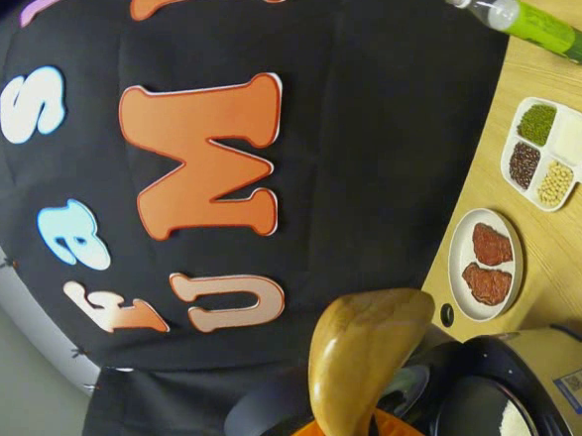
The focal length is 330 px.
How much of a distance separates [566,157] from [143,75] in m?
0.65

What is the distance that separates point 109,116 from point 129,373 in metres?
0.82

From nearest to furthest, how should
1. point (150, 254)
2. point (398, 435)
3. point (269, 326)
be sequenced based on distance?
point (398, 435)
point (150, 254)
point (269, 326)

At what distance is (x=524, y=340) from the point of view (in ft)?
0.68

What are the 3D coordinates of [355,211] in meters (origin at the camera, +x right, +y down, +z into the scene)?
(0.130, -0.016, 0.636)

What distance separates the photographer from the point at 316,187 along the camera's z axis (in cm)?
60.5

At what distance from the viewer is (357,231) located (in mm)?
663

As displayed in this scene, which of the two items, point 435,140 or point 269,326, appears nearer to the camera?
point 435,140

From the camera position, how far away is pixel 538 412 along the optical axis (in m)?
0.13

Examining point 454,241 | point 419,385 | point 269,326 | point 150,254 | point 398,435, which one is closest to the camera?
point 398,435

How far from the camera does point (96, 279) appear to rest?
670mm

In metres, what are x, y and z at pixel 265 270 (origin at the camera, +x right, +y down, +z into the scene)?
(-0.060, 0.132, 0.709)

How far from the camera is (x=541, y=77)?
0.30m

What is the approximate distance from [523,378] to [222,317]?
684mm

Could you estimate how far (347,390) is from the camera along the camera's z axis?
0.08 metres

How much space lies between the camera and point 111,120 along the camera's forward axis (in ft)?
1.64

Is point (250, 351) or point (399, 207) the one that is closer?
point (399, 207)

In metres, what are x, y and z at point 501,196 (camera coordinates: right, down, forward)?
(0.342, -0.055, 0.441)

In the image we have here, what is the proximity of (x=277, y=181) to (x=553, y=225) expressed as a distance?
470mm

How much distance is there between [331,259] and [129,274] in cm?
48.7

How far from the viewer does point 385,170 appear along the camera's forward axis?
0.58 m

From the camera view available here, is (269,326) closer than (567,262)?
No

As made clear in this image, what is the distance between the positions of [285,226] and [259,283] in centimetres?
16.9
